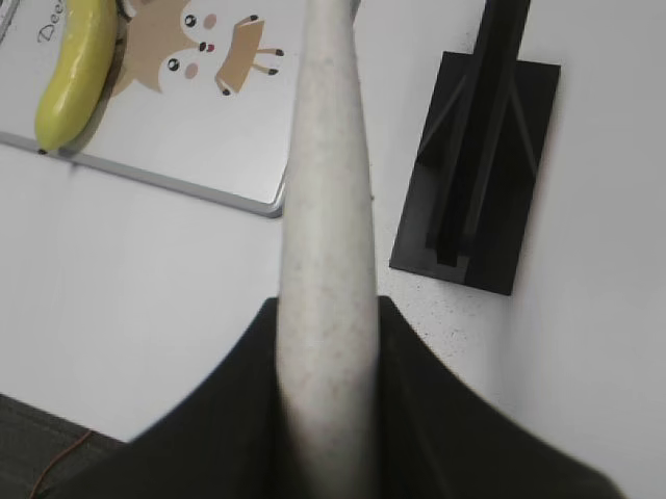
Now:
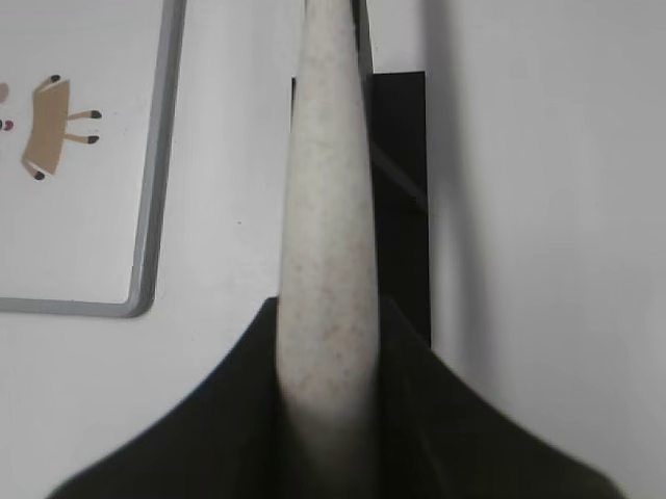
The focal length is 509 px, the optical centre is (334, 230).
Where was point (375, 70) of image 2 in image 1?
[519, 56]
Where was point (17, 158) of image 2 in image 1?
[212, 75]
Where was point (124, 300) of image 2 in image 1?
[270, 201]
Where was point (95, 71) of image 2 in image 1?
[286, 18]
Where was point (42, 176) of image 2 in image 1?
[228, 92]
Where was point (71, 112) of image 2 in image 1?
[260, 47]
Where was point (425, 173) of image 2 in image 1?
[543, 150]
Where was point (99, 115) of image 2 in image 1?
[282, 54]
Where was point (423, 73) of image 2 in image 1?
[558, 67]
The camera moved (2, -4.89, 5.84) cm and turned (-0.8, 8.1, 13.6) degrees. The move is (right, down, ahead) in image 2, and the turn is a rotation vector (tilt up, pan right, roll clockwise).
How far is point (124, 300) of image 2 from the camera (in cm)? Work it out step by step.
Same point in image 1: (270, 201)
Lens distortion: small
Corrected for the turn = (270, 201) rotated by (0.8, -8.1, -13.6) degrees = (190, 218)
Shift in y = 218 − 300 = -82 px
Pixels from centre = 218 − 230 = -12 px
Depth = (focal length × move down − pixels from centre × move ahead) ÷ shift = (509 × (-4.89) − (-12) × 5.84) ÷ (-82) = (-2489.01 − (-70.08)) ÷ (-82) = -2418.93 ÷ (-82) = 29.5 cm
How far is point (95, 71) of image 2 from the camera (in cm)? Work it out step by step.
Same point in image 1: (286, 18)
Lens distortion: small
Corrected for the turn = (286, 18) rotated by (0.8, -8.1, -13.6) degrees = (160, 30)
Shift in x = 160 − 95 = 65 px
Pixels from centre = 160 − 334 = -174 px
Depth = (focal length × move right − pixels from centre × move ahead) ÷ shift = (509 × 2 − (-174) × 5.84) ÷ 65 = (1018 − (-1016.16)) ÷ 65 = 2034.16 ÷ 65 = 31.3 cm
